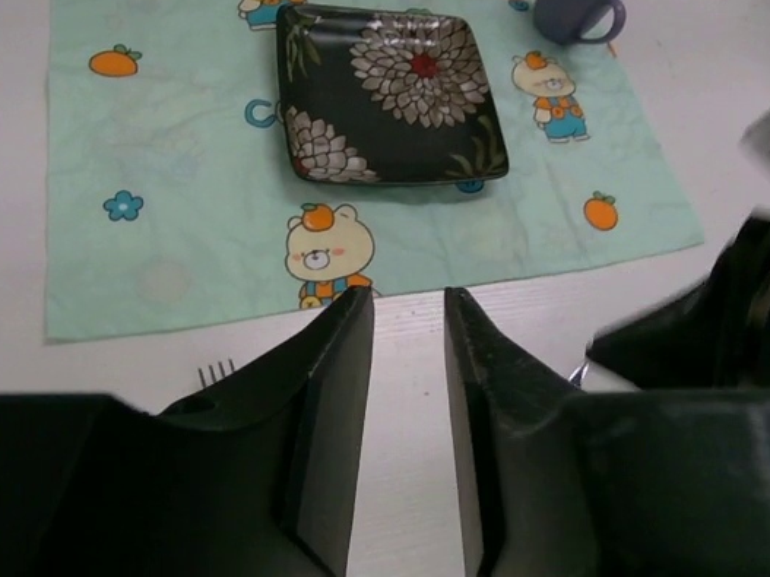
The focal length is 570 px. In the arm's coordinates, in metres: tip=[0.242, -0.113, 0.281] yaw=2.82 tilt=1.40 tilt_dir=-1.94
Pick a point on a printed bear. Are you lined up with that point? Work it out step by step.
Printed bear: pixel (330, 247)
Where the gripper would land, going straight down: (312, 449)
Gap right in the picture ≈ 0.000 m
Gap up in the picture ≈ 0.151 m
Picture right, in the arm's axes = (cos(yaw), sin(yaw)) = (cos(2.82), sin(2.82)) = (-0.949, 0.316)
Picture up, in the arm's axes = (-sin(yaw), cos(yaw)) = (-0.316, -0.949)
Move = gap right * picture right + gap up * picture up = 0.000 * (-0.949, 0.316) + 0.151 * (-0.316, -0.949) = (-0.048, -0.143) m
Target = tip + move = (0.242, -0.113) + (-0.048, -0.143) = (0.194, -0.256) m
Length of the move = sqrt((-0.048)^2 + (-0.143)^2) = 0.151 m
Lined up (within 0.02 m)? 0.151 >= 0.02, so no
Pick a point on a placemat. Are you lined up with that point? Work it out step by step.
Placemat: pixel (184, 225)
Where the gripper would land, going straight down: (312, 449)
Gap right in the picture ≈ -0.109 m
Gap up in the picture ≈ 0.154 m
Picture right, in the arm's axes = (cos(yaw), sin(yaw)) = (cos(2.82), sin(2.82)) = (-0.949, 0.316)
Picture up, in the arm's axes = (-sin(yaw), cos(yaw)) = (-0.316, -0.949)
Move = gap right * picture right + gap up * picture up = -0.109 * (-0.949, 0.316) + 0.154 * (-0.316, -0.949) = (0.055, -0.181) m
Target = tip + move = (0.242, -0.113) + (0.055, -0.181) = (0.297, -0.294) m
Length of the move = sqrt(0.055^2 + (-0.181)^2) = 0.189 m
Lined up (within 0.02 m)? 0.189 >= 0.02, so no
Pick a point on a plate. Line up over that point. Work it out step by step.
Plate: pixel (386, 102)
Where the gripper would land, going straight down: (312, 449)
Gap right in the picture ≈ 0.038 m
Gap up in the picture ≈ 0.298 m
Picture right, in the arm's axes = (cos(yaw), sin(yaw)) = (cos(2.82), sin(2.82)) = (-0.949, 0.316)
Picture up, in the arm's axes = (-sin(yaw), cos(yaw)) = (-0.316, -0.949)
Move = gap right * picture right + gap up * picture up = 0.038 * (-0.949, 0.316) + 0.298 * (-0.316, -0.949) = (-0.130, -0.271) m
Target = tip + move = (0.242, -0.113) + (-0.130, -0.271) = (0.112, -0.384) m
Length of the move = sqrt((-0.130)^2 + (-0.271)^2) = 0.301 m
Already lined up (within 0.02 m)? 0.301 >= 0.02, so no
